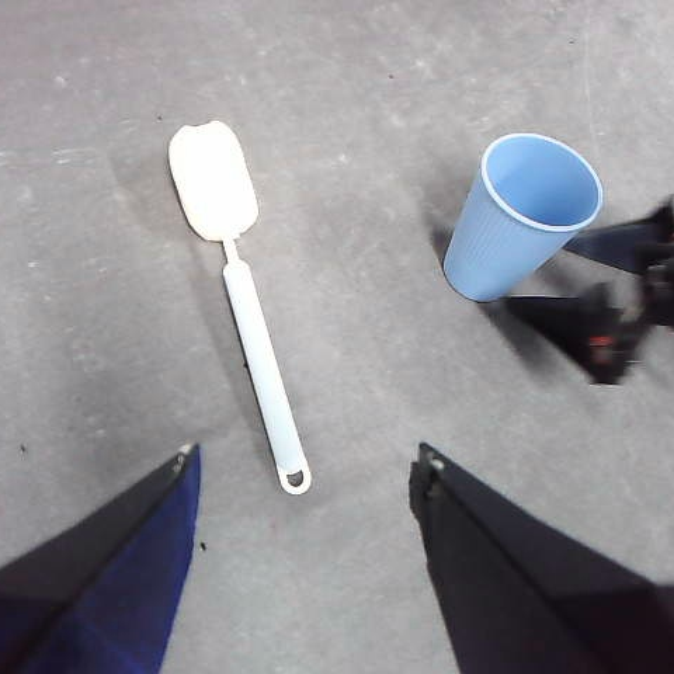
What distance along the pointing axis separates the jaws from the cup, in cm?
About 35.0 centimetres.

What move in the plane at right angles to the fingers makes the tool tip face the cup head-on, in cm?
Right 16.3 centimetres / up 0.9 centimetres.

